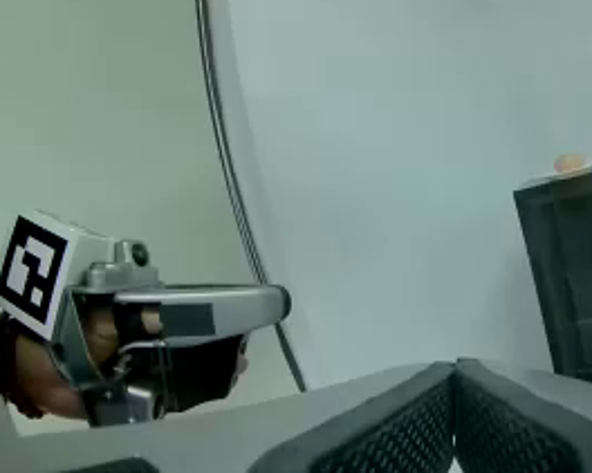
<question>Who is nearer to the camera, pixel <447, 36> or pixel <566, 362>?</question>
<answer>Pixel <566, 362></answer>
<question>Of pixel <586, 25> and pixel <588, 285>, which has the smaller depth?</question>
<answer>Pixel <588, 285></answer>
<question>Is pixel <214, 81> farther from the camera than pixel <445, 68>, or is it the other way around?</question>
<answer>Pixel <445, 68></answer>
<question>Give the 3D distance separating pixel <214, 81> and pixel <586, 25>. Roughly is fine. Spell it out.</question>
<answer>One hundred nineteen centimetres</answer>
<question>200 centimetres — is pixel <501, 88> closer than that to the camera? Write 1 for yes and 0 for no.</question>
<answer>1</answer>
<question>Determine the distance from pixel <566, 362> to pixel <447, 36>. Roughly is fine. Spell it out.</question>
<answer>One hundred fourteen centimetres</answer>
